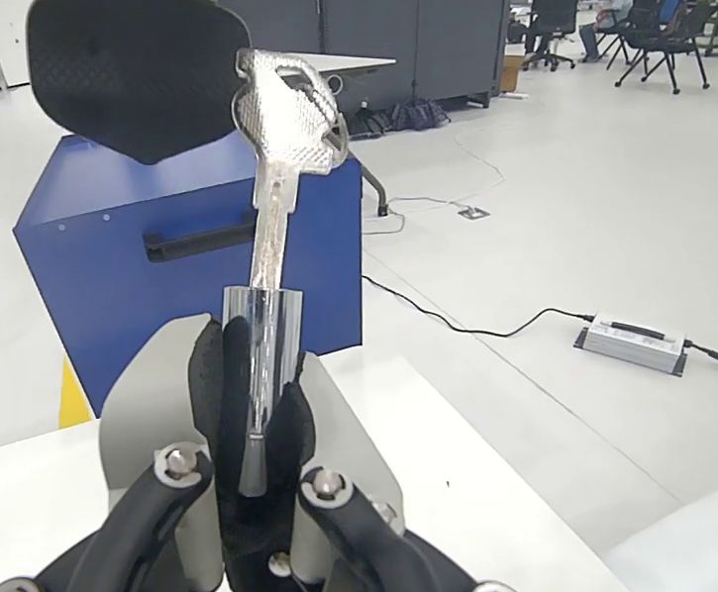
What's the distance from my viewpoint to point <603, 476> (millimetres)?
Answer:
1200 millimetres
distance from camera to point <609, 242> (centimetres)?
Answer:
238.5 centimetres
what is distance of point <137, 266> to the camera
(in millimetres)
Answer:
527 millimetres
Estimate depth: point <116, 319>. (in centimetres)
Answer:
53.7 centimetres
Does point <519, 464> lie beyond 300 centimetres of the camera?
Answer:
no
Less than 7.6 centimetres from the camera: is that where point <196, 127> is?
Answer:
no
